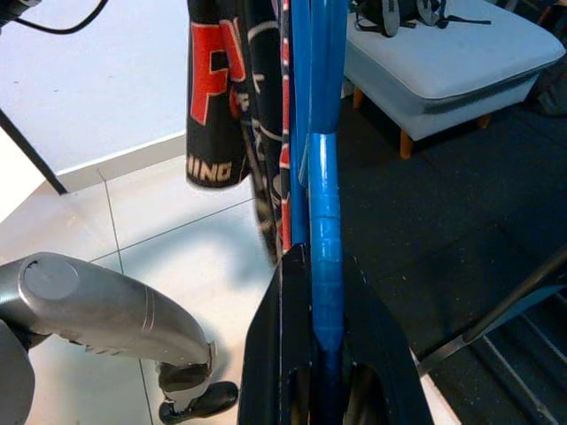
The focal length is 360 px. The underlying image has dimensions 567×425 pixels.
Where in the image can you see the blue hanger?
[322, 221]

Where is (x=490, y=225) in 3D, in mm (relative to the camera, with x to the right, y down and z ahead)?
(620, 52, 1067)

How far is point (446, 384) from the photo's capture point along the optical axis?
837mm

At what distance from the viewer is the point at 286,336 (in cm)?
6.7

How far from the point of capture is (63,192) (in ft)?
4.330

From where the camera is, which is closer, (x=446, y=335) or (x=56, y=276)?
(x=56, y=276)

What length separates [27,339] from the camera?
36.2 cm

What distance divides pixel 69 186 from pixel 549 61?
63.79 inches

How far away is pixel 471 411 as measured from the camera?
80.2 centimetres

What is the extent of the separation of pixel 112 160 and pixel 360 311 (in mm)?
1416

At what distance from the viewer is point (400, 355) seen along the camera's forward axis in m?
0.067

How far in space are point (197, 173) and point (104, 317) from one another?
0.203m

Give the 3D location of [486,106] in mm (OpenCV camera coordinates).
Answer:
(645, -321, 1129)

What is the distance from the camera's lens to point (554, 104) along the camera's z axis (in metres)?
1.310

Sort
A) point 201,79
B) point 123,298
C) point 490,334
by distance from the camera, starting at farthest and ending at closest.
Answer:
point 490,334 > point 123,298 > point 201,79

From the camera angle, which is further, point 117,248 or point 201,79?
point 117,248

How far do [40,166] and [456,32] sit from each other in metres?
1.424

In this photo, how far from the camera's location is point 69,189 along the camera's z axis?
1.324 m
